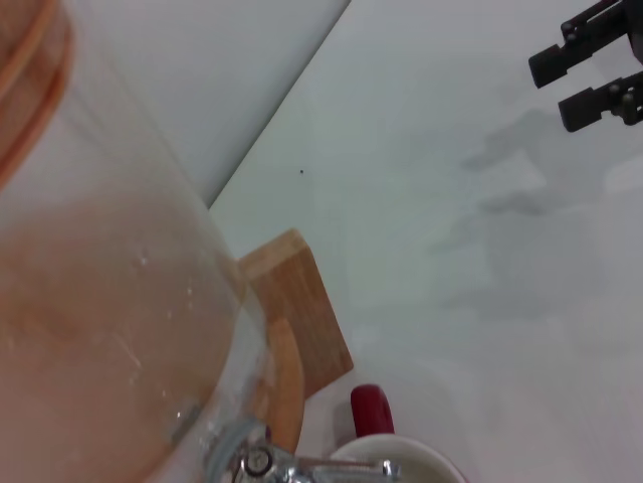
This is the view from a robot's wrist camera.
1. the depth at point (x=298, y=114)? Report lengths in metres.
It's about 0.514 m away.
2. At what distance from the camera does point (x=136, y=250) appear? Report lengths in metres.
The depth is 0.166 m.
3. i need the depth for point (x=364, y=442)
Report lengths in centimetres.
Its depth is about 27.9 cm.
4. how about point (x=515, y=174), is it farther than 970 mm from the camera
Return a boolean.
false
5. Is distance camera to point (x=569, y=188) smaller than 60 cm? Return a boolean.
true
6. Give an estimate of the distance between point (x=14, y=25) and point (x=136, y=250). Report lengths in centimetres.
Straight line: 6.8 cm.
